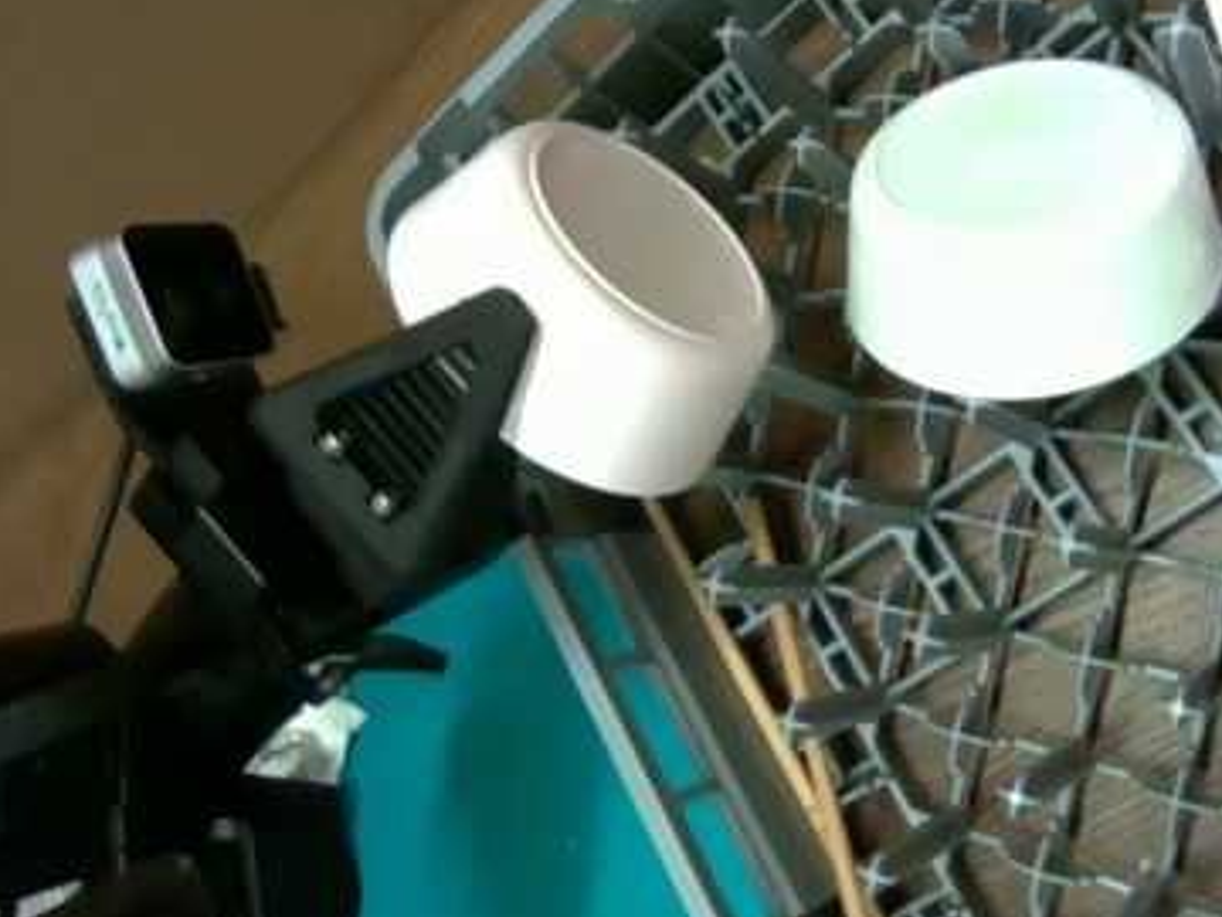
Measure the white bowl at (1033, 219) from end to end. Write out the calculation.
Actual size ≈ 10.7 cm
Edge pixels: (850, 230), (1216, 230)
Size in pixels = 1216 − 850 = 366 px
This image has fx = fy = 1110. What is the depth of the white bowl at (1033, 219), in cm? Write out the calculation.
Depth = focal length × actual size / size in pixels = 1110 × 10.7 / 366 = 32.5 cm
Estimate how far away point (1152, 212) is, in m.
0.31
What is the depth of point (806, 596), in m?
0.43
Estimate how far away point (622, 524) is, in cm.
45.3
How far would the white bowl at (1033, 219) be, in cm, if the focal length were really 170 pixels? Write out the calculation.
Depth = focal length × actual size / size in pixels = 170 × 10.7 / 366 = 5.0 cm
